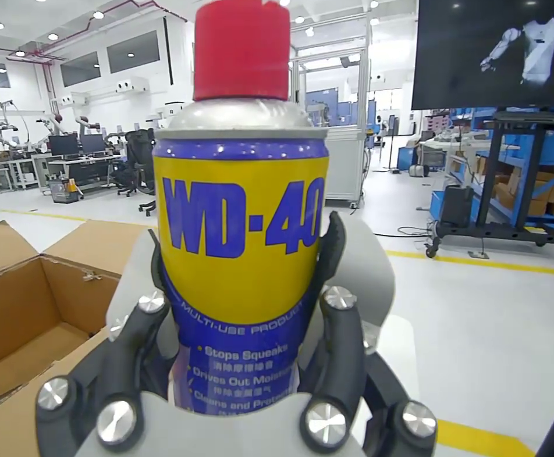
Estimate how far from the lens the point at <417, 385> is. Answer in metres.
0.410
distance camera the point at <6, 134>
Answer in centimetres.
494.1
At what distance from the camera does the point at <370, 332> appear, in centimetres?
8.7
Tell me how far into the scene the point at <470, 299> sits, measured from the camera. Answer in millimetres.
1716
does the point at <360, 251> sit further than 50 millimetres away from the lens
Yes.
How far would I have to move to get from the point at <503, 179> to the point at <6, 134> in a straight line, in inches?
323.7
